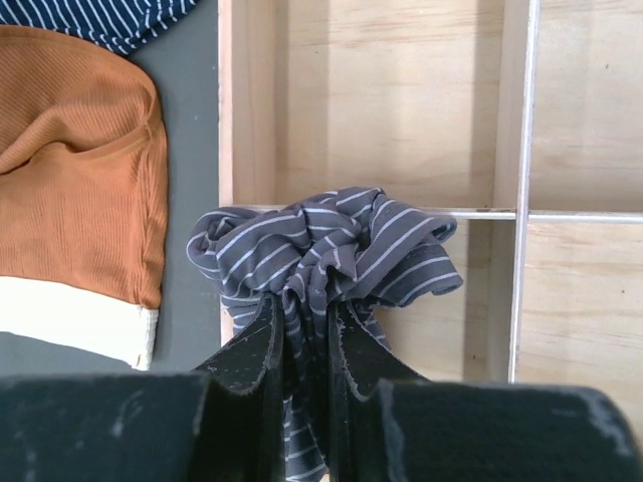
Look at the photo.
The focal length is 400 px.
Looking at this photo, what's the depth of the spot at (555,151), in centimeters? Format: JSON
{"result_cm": 16.9}

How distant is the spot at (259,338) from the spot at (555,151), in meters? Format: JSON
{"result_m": 0.152}

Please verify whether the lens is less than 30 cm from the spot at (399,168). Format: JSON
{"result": true}

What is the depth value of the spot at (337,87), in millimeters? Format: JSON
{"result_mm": 189}

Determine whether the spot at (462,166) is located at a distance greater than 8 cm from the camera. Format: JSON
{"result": true}

